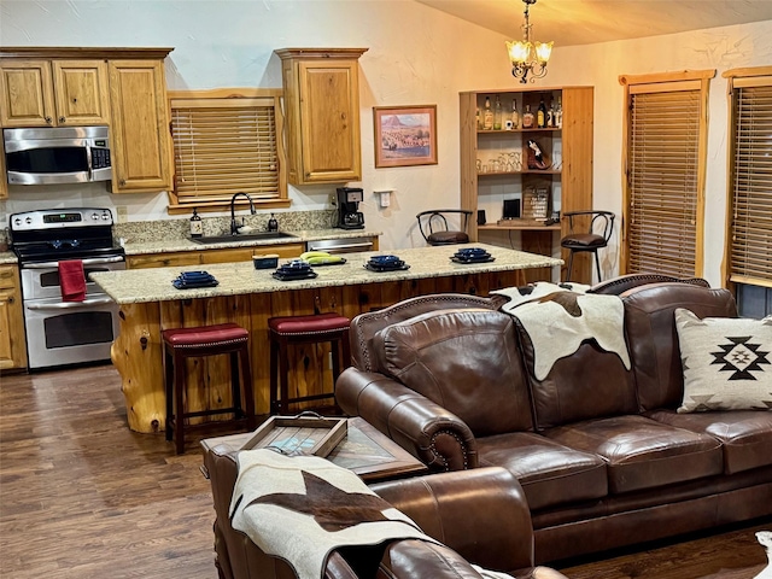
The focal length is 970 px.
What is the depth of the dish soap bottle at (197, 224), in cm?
795.3
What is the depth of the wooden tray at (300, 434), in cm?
316.2
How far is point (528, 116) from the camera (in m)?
8.88
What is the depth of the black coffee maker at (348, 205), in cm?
827.3
